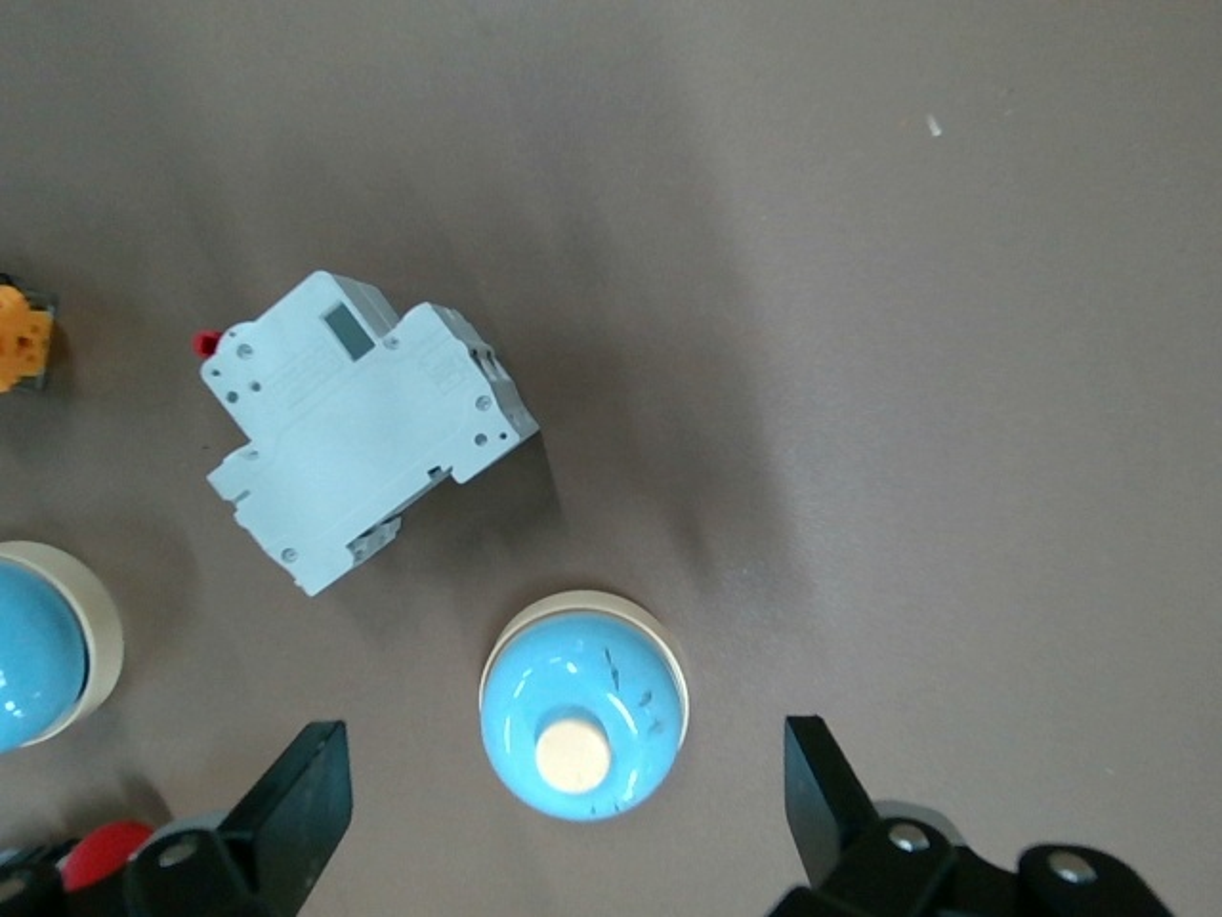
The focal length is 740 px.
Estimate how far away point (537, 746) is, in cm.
19.5
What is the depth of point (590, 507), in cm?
22.7
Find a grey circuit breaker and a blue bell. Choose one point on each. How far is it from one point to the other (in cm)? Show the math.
Grey circuit breaker: pixel (361, 421), depth ≈ 19.1 cm
Blue bell: pixel (579, 728), depth ≈ 19.3 cm
Gap in the image plane ≈ 9.8 cm
Depth gap = 19.3 − 19.1 = 0.2 cm
Distance = √(gap in the image plane² + depth gap²) = √(9.8² + 0.2²) = 9.8 cm
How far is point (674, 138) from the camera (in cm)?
21.1
